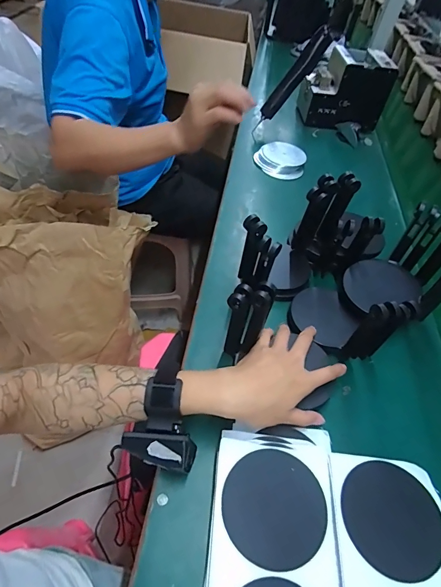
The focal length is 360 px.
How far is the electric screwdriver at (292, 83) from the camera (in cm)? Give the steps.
Edges: (328, 27), (252, 134)
Real size across the line of sight: about 29.0 cm
Apparent size = sqrt((328 - 252)^2 + (134 - 27)^2) = 131 px
Depth = focal length * real size / apparent size = 360 * 29.0 / 131 = 79.7 cm
